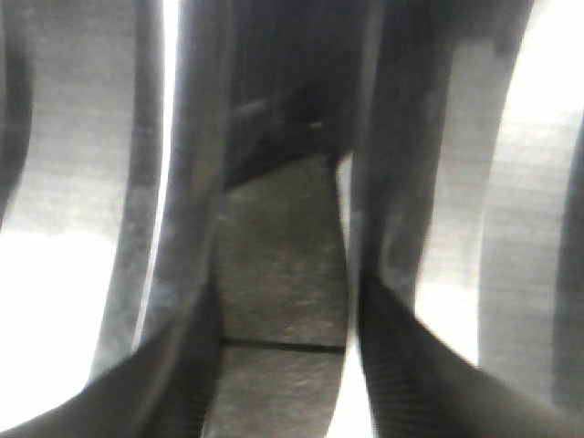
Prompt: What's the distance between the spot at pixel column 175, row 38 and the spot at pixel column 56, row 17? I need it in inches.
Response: About 1.2 in.

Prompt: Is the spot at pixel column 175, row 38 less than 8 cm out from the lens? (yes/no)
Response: No

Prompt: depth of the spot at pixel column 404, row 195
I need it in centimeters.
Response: That's 12.4 cm.

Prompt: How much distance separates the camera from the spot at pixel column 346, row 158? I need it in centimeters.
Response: About 12.2 cm from the camera.

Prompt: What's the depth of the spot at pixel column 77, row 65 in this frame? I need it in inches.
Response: The depth is 4.7 in.

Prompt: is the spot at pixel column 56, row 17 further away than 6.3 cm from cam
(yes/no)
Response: Yes

